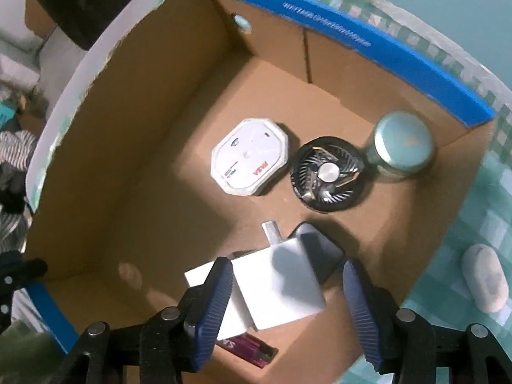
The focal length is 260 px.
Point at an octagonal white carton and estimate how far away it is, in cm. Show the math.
Location: (252, 156)
Edges: (219, 186), (279, 127)
Size in the image = sqrt((279 - 219)^2 + (186 - 127)^2) = 84 px
Physical size ≈ 6.9 cm
Depth = focal length * physical size / size in the image = 260 * 6.9 / 84 = 21.4 cm
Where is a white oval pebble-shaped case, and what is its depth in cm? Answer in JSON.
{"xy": [485, 283], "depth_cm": 17.5}
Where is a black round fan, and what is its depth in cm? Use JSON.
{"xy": [328, 175], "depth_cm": 19.3}
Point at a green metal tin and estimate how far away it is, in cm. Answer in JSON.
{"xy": [402, 145], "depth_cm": 15.5}
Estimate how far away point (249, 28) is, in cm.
19.0
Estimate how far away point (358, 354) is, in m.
0.104
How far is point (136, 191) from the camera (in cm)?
23.9
